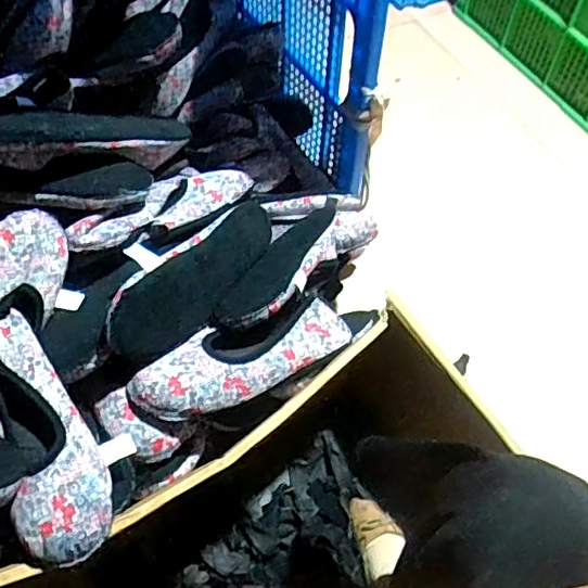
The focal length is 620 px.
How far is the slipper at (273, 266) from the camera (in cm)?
79.3
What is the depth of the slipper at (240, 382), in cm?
69.3
